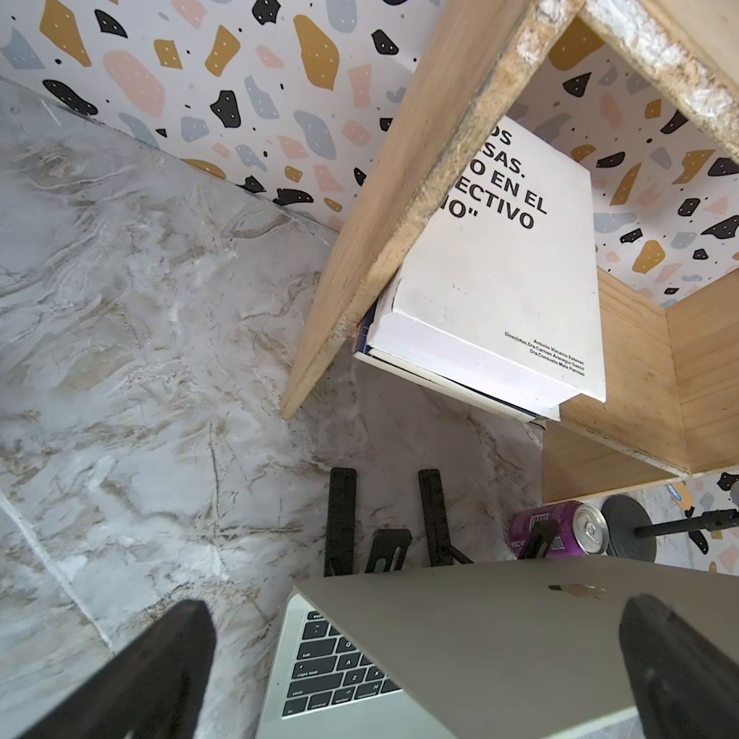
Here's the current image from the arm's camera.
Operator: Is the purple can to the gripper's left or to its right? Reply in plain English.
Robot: Should be right.
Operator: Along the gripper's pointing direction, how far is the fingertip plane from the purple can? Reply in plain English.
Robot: Something like 272mm.
